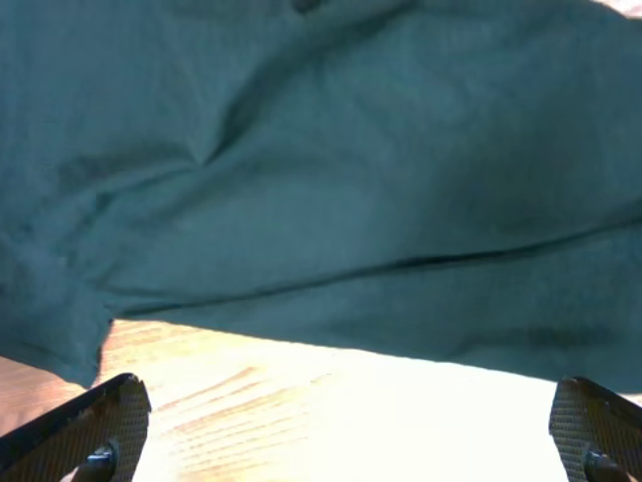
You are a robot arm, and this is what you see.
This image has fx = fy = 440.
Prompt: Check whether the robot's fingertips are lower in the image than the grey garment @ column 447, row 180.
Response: yes

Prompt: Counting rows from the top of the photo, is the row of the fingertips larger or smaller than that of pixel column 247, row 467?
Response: smaller

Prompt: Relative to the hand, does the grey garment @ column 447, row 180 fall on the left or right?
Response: right

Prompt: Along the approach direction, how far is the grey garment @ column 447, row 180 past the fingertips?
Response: 17.1 cm

